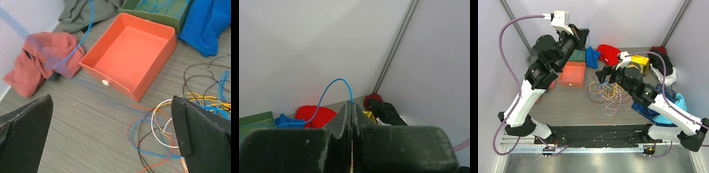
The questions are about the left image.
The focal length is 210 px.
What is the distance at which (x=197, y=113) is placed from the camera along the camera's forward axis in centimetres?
10.9

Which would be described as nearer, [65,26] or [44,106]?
[44,106]

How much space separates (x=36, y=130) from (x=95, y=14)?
63.6cm

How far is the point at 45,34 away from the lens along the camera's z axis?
66.6 cm

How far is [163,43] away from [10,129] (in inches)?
20.95

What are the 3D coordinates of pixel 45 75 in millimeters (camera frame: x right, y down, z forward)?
(-203, -31, 617)

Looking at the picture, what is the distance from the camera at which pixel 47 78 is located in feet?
2.04

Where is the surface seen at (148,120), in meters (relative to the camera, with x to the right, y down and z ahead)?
(0.075, 0.078, 0.497)

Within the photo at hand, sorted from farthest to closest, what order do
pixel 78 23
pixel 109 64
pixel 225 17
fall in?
1. pixel 78 23
2. pixel 109 64
3. pixel 225 17

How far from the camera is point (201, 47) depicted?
1.637 feet

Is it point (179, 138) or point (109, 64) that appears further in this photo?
point (109, 64)

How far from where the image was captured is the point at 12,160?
0.311ft

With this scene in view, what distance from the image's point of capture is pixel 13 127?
3.71 inches

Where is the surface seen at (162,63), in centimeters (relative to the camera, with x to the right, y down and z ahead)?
(11.6, -5.7, 53.3)

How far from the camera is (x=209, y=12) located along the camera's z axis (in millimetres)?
514

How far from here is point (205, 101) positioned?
46.7 cm

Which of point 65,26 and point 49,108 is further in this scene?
point 65,26

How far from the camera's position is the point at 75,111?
1.896ft

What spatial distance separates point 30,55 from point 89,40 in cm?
19.1

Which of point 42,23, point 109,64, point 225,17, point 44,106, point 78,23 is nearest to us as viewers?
point 44,106

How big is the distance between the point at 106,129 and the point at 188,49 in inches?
11.43

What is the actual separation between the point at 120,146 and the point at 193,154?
0.39m

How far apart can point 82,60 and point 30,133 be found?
0.47 meters
